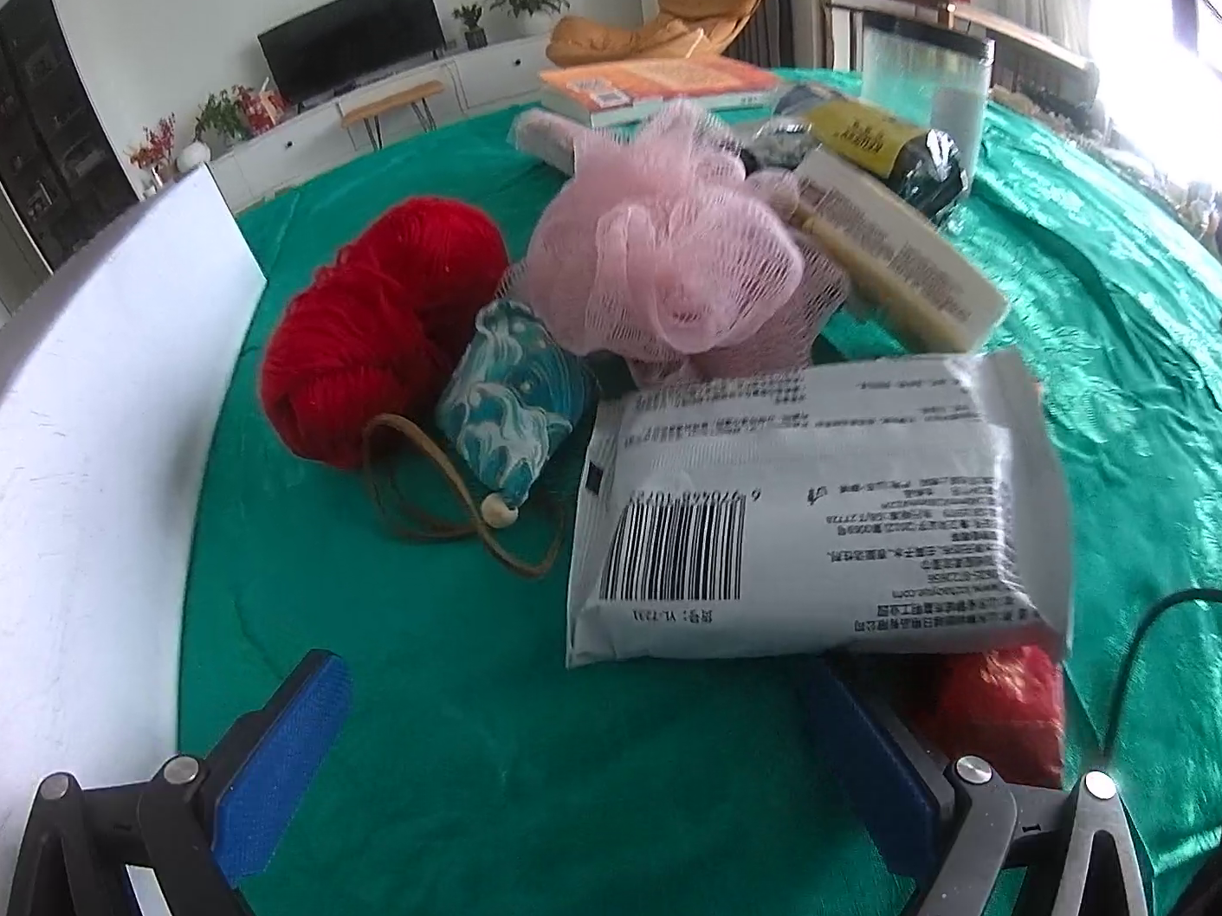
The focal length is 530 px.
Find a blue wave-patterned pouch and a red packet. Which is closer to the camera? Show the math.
Blue wave-patterned pouch: at (515, 400), depth ~ 14.0 cm
Red packet: at (992, 703), depth ~ 7.8 cm
Comparison: 7.8 < 14.0
Answer: red packet
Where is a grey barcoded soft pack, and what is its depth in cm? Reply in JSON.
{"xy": [818, 504], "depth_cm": 9.6}
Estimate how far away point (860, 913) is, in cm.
7.8
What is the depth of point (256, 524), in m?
0.172
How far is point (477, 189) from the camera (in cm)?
31.3
